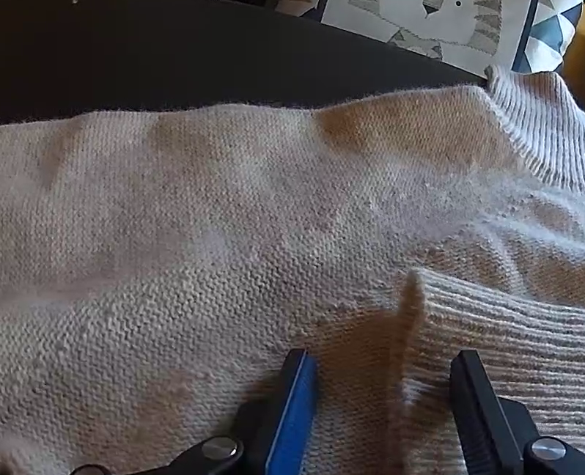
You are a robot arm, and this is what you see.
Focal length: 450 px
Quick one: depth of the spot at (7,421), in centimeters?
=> 9.7 centimeters.
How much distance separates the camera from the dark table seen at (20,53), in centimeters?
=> 22.9 centimeters.
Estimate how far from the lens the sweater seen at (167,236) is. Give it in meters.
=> 0.140 meters.
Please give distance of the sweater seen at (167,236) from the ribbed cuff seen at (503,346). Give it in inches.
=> 4.3 inches.
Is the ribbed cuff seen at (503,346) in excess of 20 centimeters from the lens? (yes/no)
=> No.
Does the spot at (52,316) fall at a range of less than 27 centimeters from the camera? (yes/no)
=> Yes.
